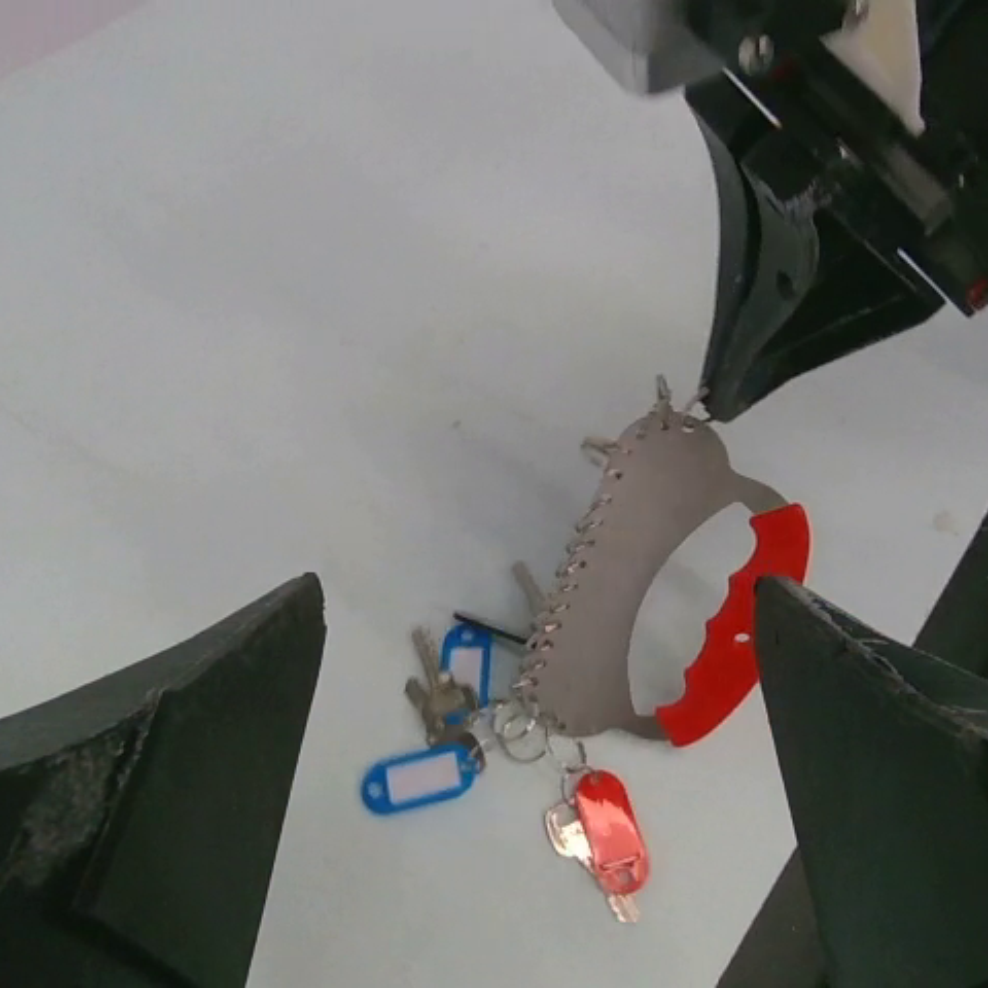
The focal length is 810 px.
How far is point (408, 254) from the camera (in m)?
0.486
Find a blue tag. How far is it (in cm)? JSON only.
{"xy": [429, 777], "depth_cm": 33.3}
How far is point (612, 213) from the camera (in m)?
0.512
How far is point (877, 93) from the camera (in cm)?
16.2
